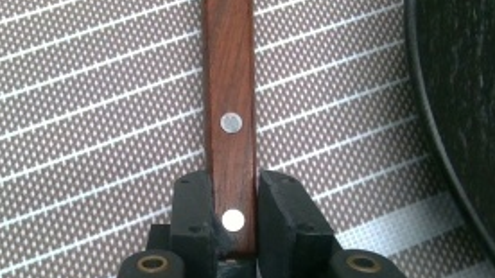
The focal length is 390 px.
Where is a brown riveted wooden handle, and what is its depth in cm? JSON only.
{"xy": [226, 147], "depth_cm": 9.6}
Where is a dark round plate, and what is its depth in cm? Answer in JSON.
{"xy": [488, 33], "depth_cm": 11.1}
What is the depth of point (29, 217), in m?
0.111
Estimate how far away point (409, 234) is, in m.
0.113
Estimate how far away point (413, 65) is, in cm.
9.9
